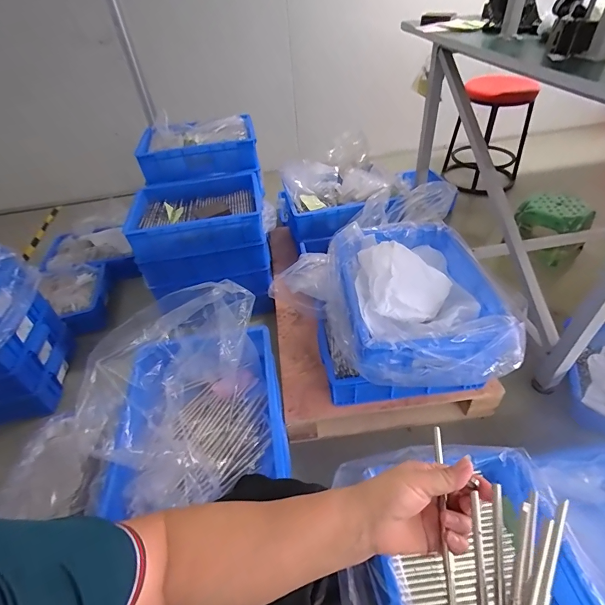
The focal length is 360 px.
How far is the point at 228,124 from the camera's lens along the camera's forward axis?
131.0 centimetres

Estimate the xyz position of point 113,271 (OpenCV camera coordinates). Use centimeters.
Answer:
(-79.2, -13.0, 149.1)

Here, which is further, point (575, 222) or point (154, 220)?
point (575, 222)

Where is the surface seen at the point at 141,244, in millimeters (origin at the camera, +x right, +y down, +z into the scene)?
(-487, -176, 1072)

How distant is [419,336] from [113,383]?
60.0cm

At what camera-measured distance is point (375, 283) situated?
775mm

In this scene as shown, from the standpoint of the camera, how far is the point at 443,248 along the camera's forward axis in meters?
0.966

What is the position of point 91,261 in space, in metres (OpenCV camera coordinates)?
(-0.886, -0.174, 1.491)

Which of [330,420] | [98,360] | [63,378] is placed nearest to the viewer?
[98,360]

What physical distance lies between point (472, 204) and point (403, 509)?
1.948 metres

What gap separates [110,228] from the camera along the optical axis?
1.599m

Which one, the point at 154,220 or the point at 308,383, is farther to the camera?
the point at 154,220

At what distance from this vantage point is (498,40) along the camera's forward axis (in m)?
0.965

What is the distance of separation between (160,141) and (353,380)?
3.596 ft

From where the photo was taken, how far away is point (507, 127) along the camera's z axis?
1787 millimetres

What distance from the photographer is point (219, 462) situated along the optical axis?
26.29 inches

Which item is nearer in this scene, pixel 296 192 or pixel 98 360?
pixel 98 360

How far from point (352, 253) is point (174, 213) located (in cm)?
63.4

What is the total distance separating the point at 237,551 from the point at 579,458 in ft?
2.639

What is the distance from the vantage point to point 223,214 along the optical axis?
1.069 metres

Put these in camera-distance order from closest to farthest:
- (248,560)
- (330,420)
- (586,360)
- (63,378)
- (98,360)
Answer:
(248,560) < (98,360) < (330,420) < (586,360) < (63,378)

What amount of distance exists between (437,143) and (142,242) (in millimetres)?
1640

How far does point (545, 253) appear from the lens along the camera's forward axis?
135.1cm
